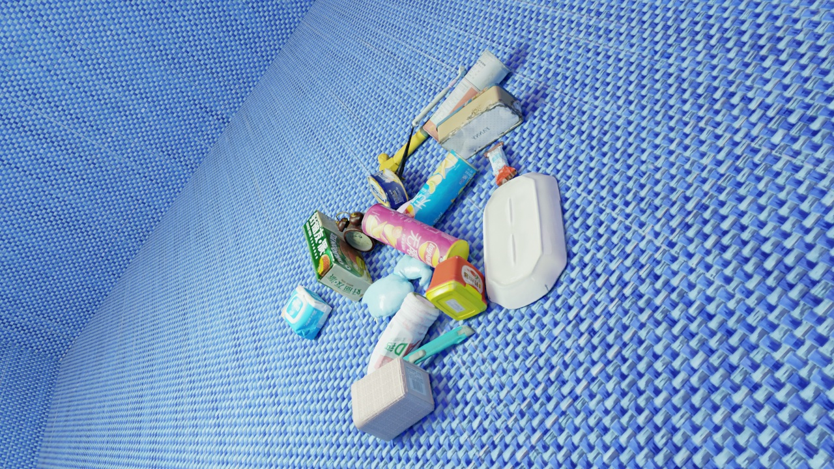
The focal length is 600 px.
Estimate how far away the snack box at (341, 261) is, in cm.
135.7
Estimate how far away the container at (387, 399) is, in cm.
99.9
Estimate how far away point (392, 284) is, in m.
1.153
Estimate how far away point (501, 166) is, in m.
1.127
